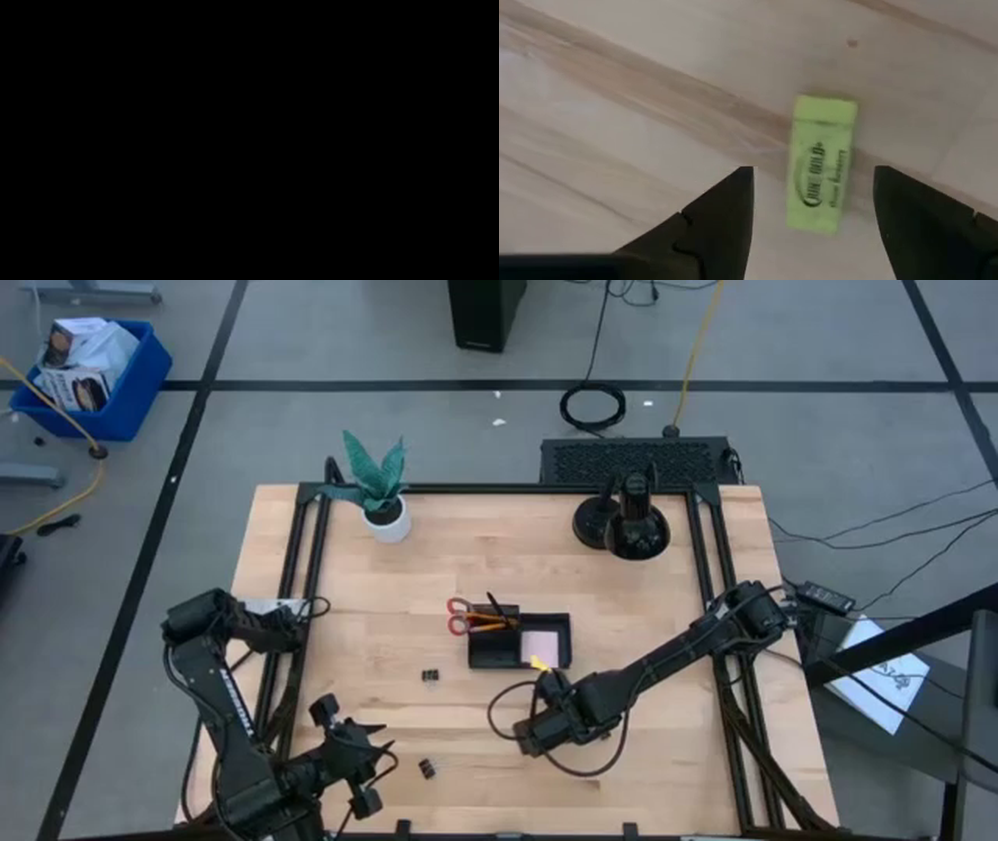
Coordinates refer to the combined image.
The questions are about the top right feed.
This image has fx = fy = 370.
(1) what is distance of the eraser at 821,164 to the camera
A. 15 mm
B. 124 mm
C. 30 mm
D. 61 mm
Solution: B
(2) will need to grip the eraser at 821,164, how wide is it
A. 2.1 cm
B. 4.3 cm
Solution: A
